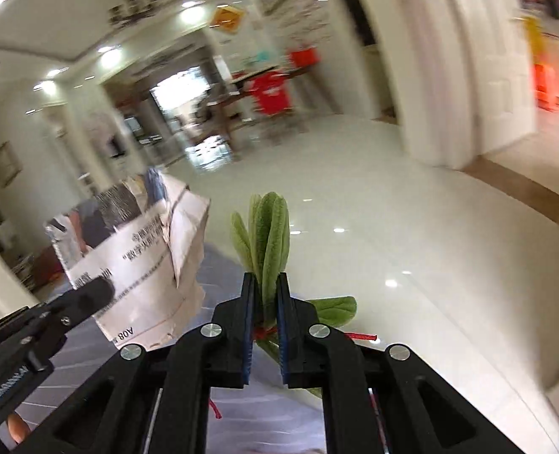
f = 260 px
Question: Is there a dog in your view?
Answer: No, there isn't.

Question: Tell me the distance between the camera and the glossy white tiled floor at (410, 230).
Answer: 1.09m.

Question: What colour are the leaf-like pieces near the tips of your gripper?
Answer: They are green.

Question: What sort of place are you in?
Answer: Indoors, in a bright room

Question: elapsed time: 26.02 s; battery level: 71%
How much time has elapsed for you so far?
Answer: The elapsed time is 26.02 s.

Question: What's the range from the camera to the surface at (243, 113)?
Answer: 3.92m.

